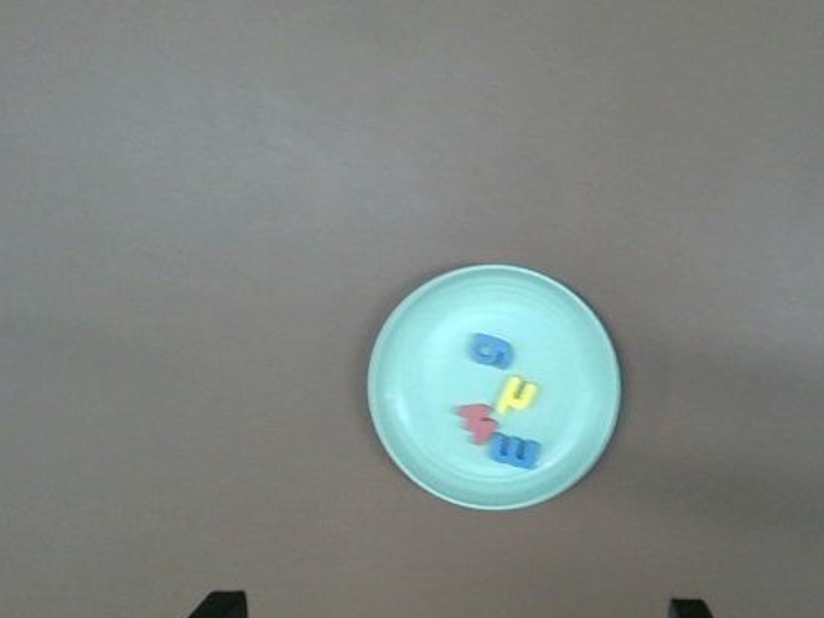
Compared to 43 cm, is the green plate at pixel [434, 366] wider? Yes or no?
no
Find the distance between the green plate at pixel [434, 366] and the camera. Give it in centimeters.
59.0
